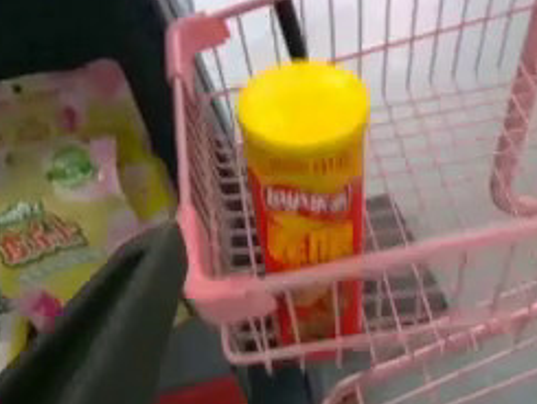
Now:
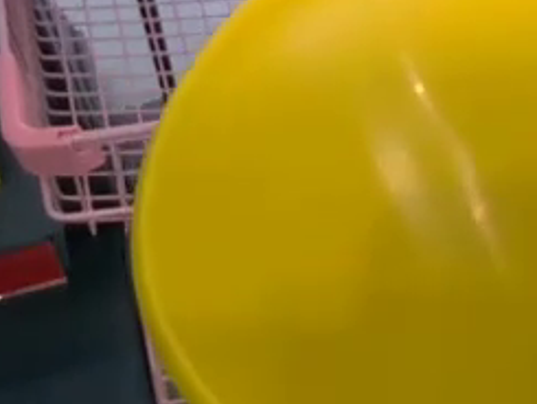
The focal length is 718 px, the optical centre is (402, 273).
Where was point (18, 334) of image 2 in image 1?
out of view
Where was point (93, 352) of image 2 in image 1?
out of view
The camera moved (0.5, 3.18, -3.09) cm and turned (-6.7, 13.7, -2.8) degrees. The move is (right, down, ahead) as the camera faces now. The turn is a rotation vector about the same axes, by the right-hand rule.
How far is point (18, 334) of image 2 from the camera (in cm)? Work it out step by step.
Match in image 1: out of view, so can't triangulate
Estimated depth ~ 96.3 cm
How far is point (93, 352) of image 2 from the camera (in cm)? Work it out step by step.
Match in image 1: out of view, so can't triangulate
Estimated depth ~ 96.6 cm
